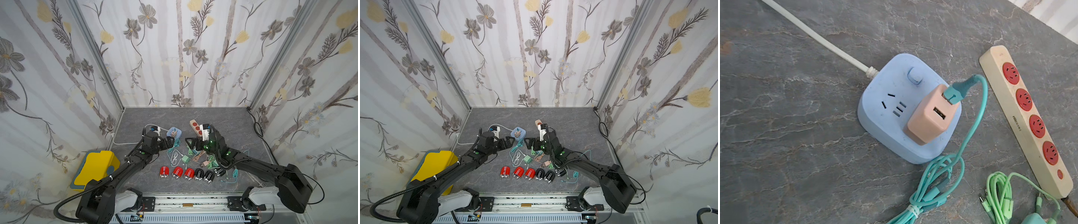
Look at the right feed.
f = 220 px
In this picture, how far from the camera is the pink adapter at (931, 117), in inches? Estimated at 7.0 in.
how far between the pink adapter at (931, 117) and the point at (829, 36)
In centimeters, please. roughly 15.0 cm
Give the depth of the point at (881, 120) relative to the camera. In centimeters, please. That's 21.2 cm.
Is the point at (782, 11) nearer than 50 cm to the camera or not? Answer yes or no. Yes
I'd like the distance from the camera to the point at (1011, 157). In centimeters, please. I'd say 29.2 cm.
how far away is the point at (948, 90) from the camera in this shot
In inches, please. Somewhere near 7.2 in.
